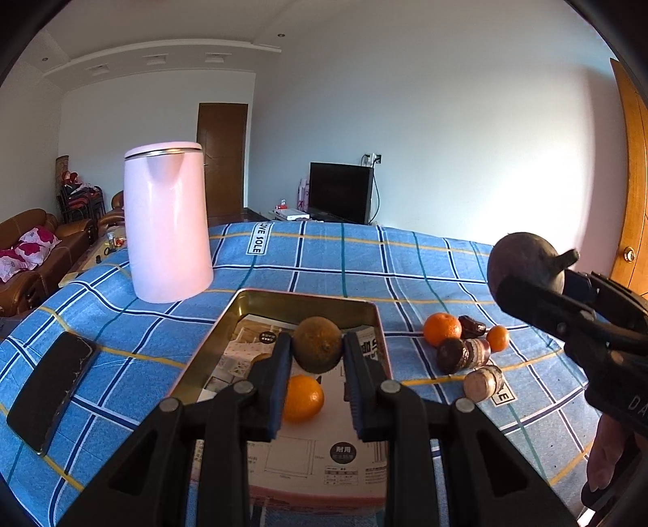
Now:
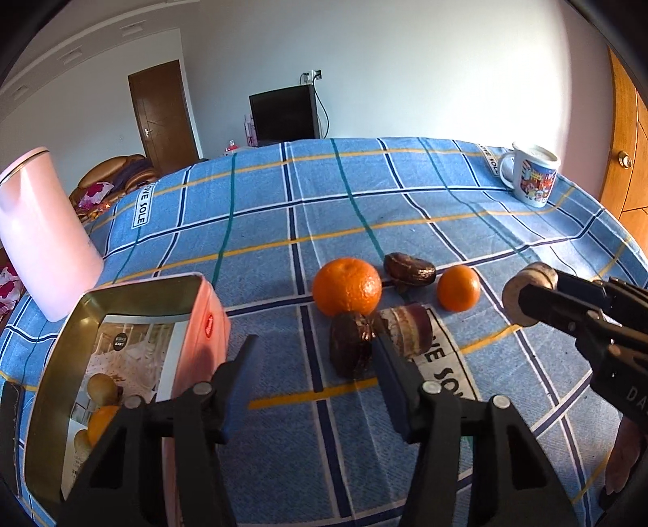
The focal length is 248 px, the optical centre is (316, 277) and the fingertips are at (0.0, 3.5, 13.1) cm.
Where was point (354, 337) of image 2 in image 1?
[459, 349]
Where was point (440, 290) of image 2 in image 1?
[488, 338]
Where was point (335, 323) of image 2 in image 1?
[444, 343]
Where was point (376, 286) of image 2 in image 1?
[459, 329]
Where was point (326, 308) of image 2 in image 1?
[433, 337]
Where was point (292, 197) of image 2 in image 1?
[387, 270]
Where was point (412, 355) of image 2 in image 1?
[480, 366]
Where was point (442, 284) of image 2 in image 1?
[489, 335]
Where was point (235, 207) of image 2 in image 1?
[345, 266]
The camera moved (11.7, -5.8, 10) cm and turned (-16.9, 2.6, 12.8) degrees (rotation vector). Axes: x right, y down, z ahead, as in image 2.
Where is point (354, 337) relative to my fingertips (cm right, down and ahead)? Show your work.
In image 1: (459, 349)
Lens distortion: too large to triangulate
Depth ≈ 12.3 cm
Right of the camera = (x − centre x) × depth / focal length = (354 − 316) × 12.3 / 248 = 1.9 cm
Down from the camera = (y − centre y) × depth / focal length = (337 − 277) × 12.3 / 248 = 3.0 cm
From the fingertips = (right, down, depth) − fingertips = (1.9, 3.0, 12.3) − (0.0, 3.5, 13.1) = (1.9, -0.5, -0.8) cm
Is that point where the fingertips would close? yes
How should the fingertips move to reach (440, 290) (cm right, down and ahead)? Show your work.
In image 1: (488, 338)
Lens distortion: too large to triangulate
Depth ≈ 16.3 cm
Right of the camera ≈ 8.9 cm
Down from the camera ≈ 0.9 cm
From the fingertips = (right, down, depth) − fingertips = (8.9, 0.9, 16.3) − (0.0, 3.5, 13.1) = (8.9, -2.6, 3.2) cm
Is that point where the fingertips would close? no
